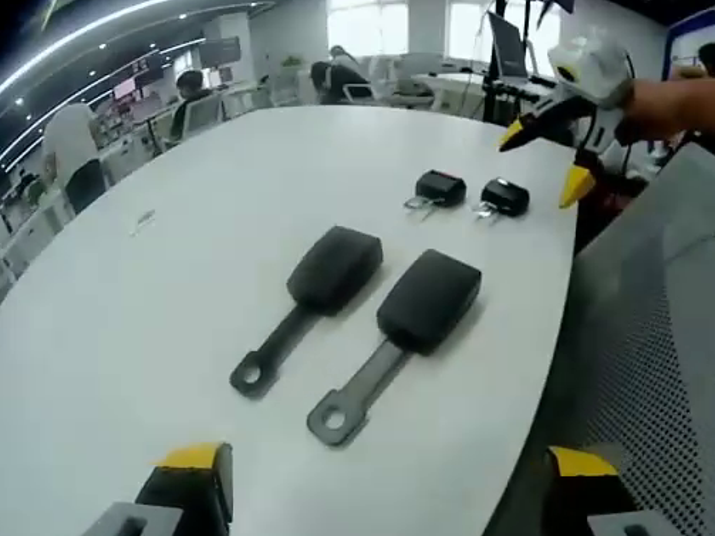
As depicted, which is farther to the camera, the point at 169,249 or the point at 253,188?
the point at 253,188

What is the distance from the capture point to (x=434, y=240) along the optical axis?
28.4 centimetres

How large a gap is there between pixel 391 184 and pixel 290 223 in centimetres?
14.0

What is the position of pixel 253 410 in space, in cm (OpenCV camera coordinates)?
(-6.6, 8.6, 16.4)

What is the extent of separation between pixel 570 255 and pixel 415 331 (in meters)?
0.212

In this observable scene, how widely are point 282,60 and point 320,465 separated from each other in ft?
12.685

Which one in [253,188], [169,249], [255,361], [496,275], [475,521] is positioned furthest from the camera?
[253,188]

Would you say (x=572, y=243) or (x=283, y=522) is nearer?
(x=283, y=522)

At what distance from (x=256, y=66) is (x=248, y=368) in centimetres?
366.5

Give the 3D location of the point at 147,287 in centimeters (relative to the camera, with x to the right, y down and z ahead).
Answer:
(-22.4, 1.4, 26.3)

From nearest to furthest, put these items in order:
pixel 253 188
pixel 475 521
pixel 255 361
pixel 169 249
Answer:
pixel 475 521 < pixel 255 361 < pixel 169 249 < pixel 253 188

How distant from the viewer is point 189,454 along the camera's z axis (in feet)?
0.253

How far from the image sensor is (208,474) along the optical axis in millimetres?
68

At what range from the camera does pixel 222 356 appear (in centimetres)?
19.8

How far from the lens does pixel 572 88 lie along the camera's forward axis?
8.99 inches

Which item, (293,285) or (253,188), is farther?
(253,188)

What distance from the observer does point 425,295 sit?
0.660 feet

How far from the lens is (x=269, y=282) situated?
258 millimetres

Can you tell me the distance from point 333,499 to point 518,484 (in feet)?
0.347

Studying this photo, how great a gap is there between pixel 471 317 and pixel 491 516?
0.468 ft

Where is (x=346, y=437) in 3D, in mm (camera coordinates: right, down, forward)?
(-8, 94, 149)

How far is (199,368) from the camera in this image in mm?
187

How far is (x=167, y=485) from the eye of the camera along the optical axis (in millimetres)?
59
